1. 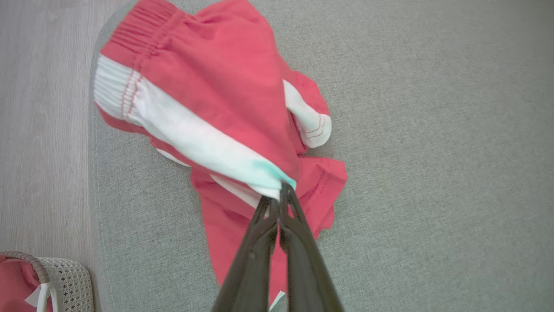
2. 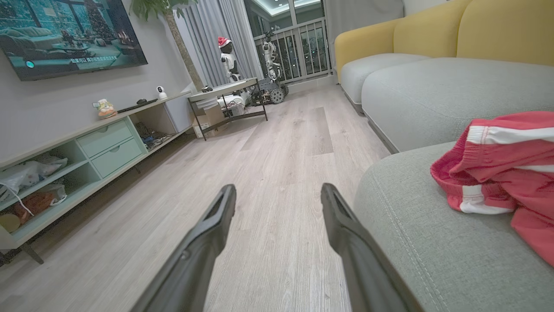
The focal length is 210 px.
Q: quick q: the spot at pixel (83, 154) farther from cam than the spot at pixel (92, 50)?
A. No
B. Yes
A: A
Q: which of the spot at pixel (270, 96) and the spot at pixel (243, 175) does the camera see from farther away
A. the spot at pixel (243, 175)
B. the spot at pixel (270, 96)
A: B
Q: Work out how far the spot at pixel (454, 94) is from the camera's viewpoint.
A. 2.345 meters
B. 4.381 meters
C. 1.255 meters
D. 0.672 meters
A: D
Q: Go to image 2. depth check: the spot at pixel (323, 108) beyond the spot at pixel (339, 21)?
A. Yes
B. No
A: B
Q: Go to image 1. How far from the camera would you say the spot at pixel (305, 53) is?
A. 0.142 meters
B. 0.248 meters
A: B
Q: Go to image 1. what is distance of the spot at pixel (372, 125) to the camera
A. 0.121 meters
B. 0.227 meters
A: B
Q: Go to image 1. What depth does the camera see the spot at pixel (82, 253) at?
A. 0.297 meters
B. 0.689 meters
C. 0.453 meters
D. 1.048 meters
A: C
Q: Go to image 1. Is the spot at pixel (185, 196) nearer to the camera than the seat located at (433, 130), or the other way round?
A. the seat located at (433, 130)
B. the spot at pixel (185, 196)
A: B
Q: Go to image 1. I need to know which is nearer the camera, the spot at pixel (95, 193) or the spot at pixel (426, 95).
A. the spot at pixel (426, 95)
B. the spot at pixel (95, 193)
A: B
